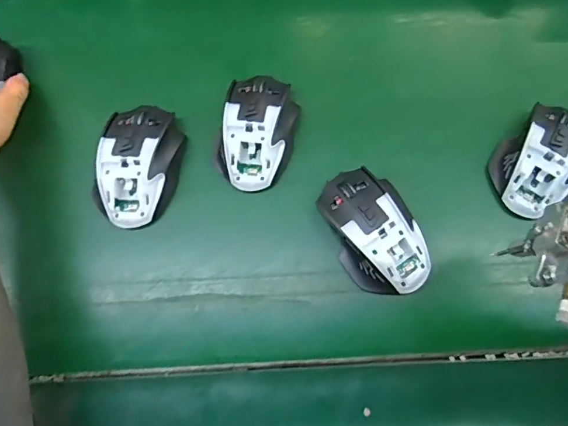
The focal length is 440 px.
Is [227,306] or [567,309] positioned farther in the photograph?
[227,306]

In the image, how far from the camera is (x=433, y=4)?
22.26 inches

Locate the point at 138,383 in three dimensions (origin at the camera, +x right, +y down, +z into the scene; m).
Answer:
(-0.114, 0.132, 0.394)

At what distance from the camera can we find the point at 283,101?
420 mm

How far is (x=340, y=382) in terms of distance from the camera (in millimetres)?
375

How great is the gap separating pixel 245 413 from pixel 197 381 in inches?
1.86

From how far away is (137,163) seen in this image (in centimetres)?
40.9

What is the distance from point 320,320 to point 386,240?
94 millimetres

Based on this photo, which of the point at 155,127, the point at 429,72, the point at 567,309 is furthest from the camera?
the point at 429,72

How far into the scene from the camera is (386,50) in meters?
0.658

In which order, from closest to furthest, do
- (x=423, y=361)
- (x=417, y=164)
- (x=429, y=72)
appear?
1. (x=423, y=361)
2. (x=429, y=72)
3. (x=417, y=164)

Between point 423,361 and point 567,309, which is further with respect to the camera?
point 423,361

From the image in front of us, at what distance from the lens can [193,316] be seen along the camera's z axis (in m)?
0.410

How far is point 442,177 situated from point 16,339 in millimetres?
596

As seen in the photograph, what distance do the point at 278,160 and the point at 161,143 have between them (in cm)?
11.0

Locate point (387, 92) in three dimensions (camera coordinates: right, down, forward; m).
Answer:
(0.174, -0.202, 0.699)

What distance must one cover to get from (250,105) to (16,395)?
275 mm

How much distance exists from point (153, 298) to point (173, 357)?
52 mm

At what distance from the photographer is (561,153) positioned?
37.1 centimetres

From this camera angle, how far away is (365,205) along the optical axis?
372mm

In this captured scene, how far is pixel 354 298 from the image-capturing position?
405 mm

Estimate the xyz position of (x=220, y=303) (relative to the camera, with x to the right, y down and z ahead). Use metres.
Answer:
(-0.052, 0.074, 0.407)
